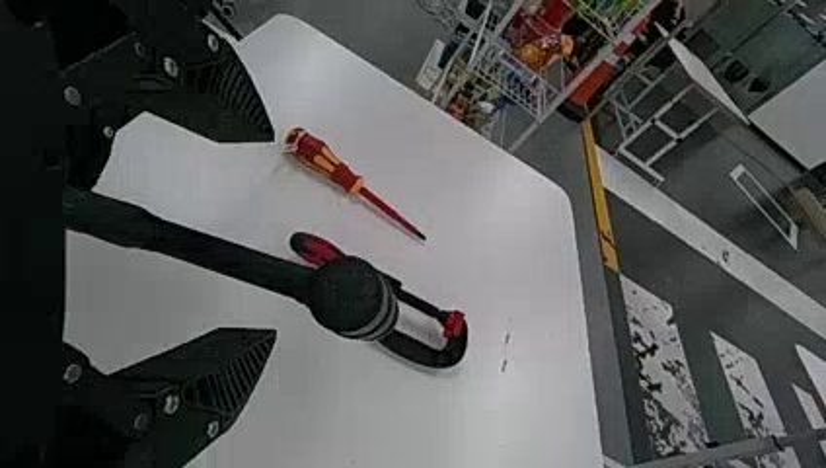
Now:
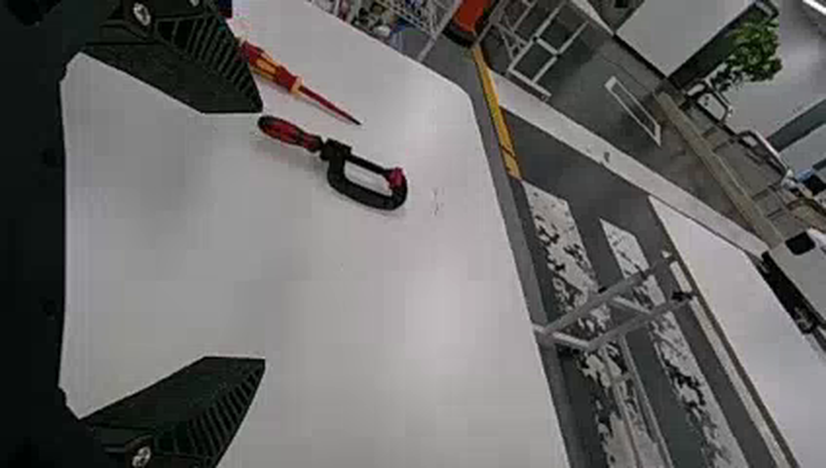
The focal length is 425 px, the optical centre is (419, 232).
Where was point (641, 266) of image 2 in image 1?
[762, 399]
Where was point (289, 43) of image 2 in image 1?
[364, 132]
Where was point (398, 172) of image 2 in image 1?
[458, 317]
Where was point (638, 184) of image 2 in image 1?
[763, 293]
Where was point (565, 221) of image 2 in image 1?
[667, 330]
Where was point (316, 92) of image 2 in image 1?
[379, 196]
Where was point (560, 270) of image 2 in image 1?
[654, 390]
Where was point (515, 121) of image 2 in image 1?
[620, 207]
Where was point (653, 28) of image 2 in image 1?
[797, 116]
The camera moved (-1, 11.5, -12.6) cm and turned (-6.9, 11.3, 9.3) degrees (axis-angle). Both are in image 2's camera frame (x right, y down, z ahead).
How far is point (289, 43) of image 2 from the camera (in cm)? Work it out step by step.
Same point in image 1: (364, 132)
Lens distortion: small
Corrected for the turn = (364, 132) rotated by (6.9, -11.3, -9.3) degrees = (250, 88)
Shift in y = 88 - 43 = 45 px
Pixels from centre = 88 - 232 = -144 px
Depth = (focal length * move down - pixels from centre * move ahead) / shift = (425 * 11.5 - (-144) * (-12.6)) / 45 = (4887.5 - 1814.4) / 45 = 3073.1 / 45 = 68.3 cm
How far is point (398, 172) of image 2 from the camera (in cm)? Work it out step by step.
Same point in image 1: (458, 317)
Lens distortion: small
Corrected for the turn = (458, 317) rotated by (6.9, -11.3, -9.3) degrees = (383, 264)
Shift in y = 264 - 172 = 92 px
Pixels from centre = 264 - 232 = 32 px
Depth = (focal length * move down - pixels from centre * move ahead) / shift = (425 * 11.5 - 32 * (-12.6)) / 92 = (4887.5 - (-403.2)) / 92 = 5290.7 / 92 = 57.5 cm
